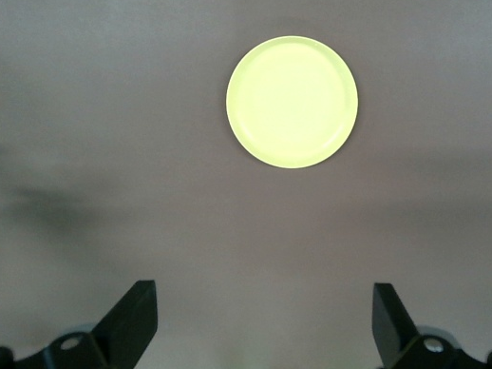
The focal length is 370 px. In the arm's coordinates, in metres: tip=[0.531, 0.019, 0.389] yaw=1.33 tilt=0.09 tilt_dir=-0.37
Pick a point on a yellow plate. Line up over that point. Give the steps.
Yellow plate: at (291, 100)
Where the gripper would land: (286, 144)
Error right in the picture: about 0.008 m
Error up in the picture: about 0.065 m
Picture right, in the arm's axes = (cos(yaw), sin(yaw)) = (cos(1.33), sin(1.33)) = (0.238, 0.971)
Picture up, in the arm's axes = (-sin(yaw), cos(yaw)) = (-0.971, 0.238)
Move = error right * picture right + error up * picture up = 0.008 * (0.238, 0.971) + 0.065 * (-0.971, 0.238) = (-0.061, 0.023) m
Goal = tip + move = (0.531, 0.019) + (-0.061, 0.023) = (0.470, 0.042) m
Length of the move = sqrt((-0.061)^2 + 0.023^2) = 0.065 m
Lined up already (within 0.02 m)? 0.065 >= 0.02, so no
